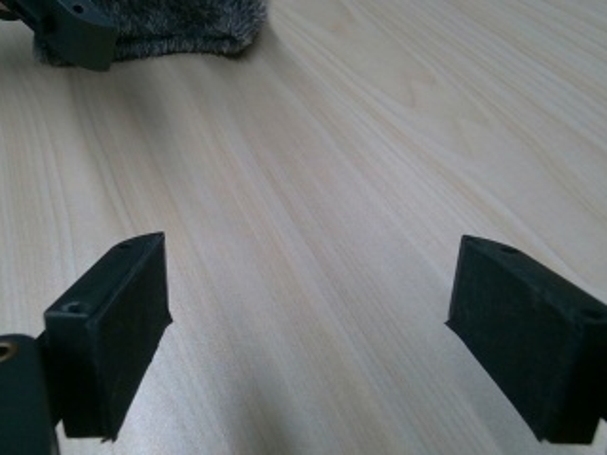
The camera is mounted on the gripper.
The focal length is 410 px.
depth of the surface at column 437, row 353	0.144 meters
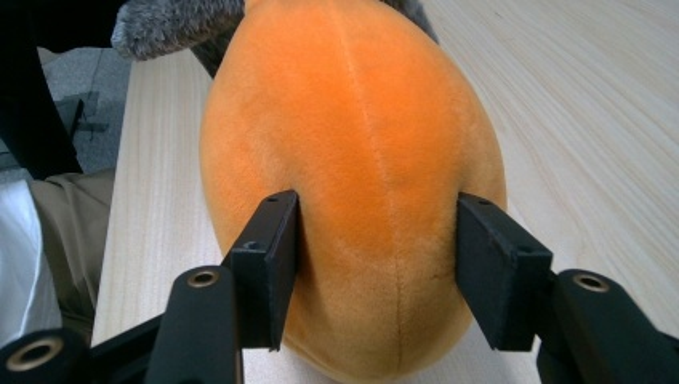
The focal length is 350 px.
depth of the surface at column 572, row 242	0.190 meters
